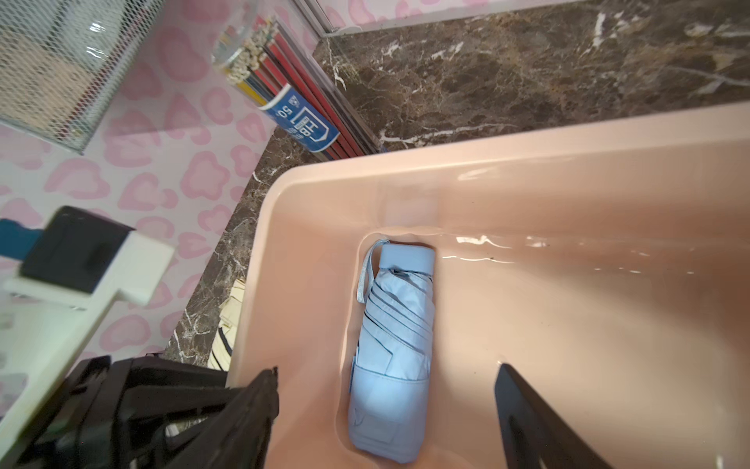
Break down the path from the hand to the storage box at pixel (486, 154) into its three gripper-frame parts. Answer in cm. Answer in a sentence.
I can touch the storage box at pixel (486, 154) with my fingertips by moving 4.8 cm right, 6.5 cm up and 6.5 cm forward.
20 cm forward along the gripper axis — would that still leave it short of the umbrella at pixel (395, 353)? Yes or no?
No.
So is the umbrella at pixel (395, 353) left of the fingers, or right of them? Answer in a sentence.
In the photo, the umbrella at pixel (395, 353) is found to the right of the gripper.
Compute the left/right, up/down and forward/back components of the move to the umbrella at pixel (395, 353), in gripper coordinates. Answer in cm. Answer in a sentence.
Using the gripper's own axes, the move from the fingertips to the umbrella at pixel (395, 353) is 1.3 cm right, 8.3 cm down and 8.6 cm forward.
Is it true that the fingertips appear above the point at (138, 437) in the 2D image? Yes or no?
Yes.
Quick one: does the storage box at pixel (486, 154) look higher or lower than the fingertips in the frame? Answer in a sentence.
The storage box at pixel (486, 154) is higher in the frame.
